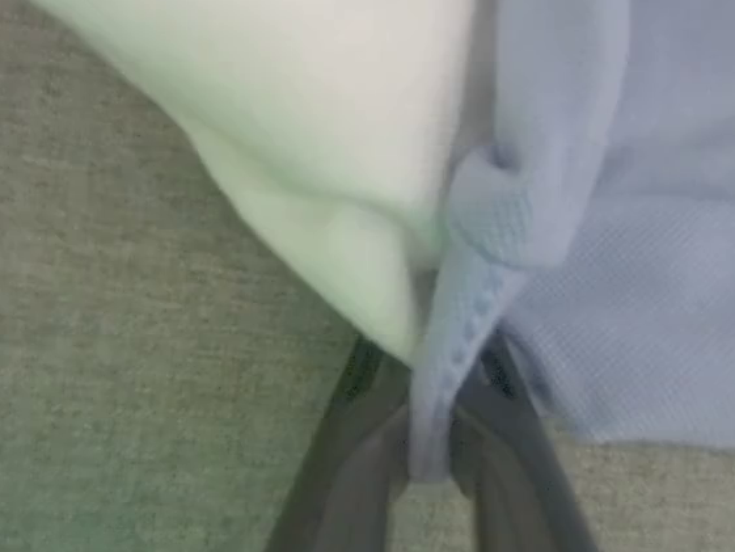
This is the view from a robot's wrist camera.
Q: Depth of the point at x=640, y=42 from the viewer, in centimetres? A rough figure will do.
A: 9 centimetres
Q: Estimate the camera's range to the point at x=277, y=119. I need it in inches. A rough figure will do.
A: 3 inches
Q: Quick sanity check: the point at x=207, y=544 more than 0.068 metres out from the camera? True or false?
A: true
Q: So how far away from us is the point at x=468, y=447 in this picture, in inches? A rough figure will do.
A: 3 inches
